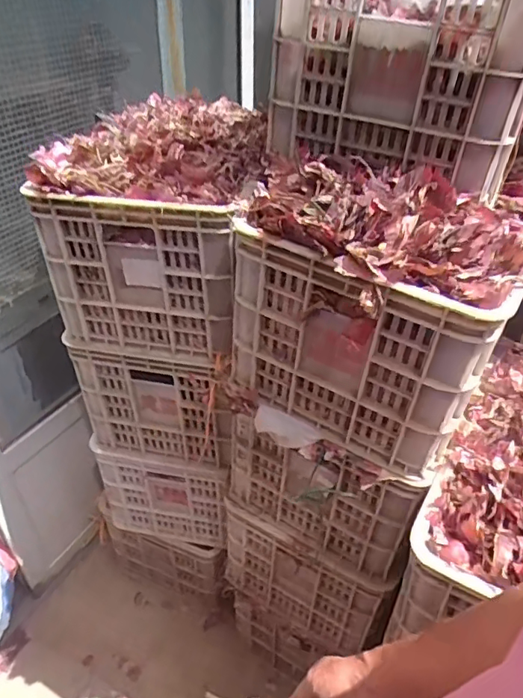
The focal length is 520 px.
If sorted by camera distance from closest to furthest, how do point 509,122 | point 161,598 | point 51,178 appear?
1. point 509,122
2. point 51,178
3. point 161,598

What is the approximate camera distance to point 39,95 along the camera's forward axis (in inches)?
39.66

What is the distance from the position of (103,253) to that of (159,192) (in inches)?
5.48

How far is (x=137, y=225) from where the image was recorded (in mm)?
762

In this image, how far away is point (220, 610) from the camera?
134.1 cm

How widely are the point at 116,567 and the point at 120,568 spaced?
0.042 feet

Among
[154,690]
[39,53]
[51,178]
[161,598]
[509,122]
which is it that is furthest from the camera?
[161,598]

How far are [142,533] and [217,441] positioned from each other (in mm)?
418

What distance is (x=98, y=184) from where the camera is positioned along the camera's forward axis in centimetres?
76.1

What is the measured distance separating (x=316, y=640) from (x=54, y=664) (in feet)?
2.288

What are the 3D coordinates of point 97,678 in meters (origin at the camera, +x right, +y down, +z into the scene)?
(-0.401, 0.805, 1.265)

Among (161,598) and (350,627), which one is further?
(161,598)

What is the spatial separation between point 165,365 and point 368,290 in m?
0.455

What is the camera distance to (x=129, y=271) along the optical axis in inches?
32.35

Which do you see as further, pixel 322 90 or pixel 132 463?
pixel 132 463

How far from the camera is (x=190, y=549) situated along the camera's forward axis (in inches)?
49.75

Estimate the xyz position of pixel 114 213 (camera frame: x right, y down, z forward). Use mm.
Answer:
(-214, -198, 754)

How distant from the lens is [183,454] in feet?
3.495

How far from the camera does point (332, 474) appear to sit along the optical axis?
82.3 centimetres

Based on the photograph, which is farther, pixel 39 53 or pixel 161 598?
pixel 161 598

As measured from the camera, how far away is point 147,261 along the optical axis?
802mm

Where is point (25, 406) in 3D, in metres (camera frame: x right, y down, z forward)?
(-0.565, 0.137, 1.239)

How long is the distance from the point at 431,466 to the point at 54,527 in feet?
3.488
